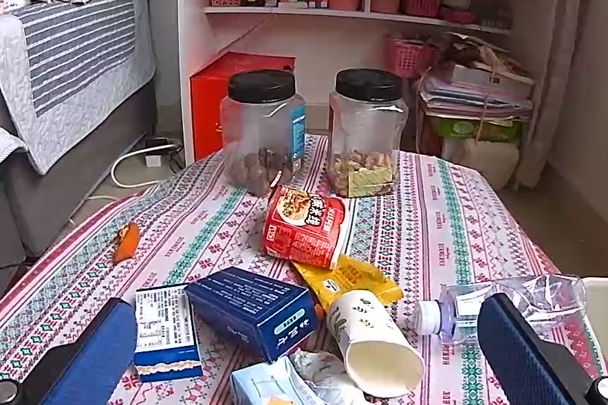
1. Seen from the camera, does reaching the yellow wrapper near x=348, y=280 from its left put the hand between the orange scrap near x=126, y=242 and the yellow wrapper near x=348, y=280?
Yes.
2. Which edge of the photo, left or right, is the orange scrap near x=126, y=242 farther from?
Right.
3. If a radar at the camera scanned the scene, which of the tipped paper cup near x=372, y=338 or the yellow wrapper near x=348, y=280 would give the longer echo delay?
The yellow wrapper.
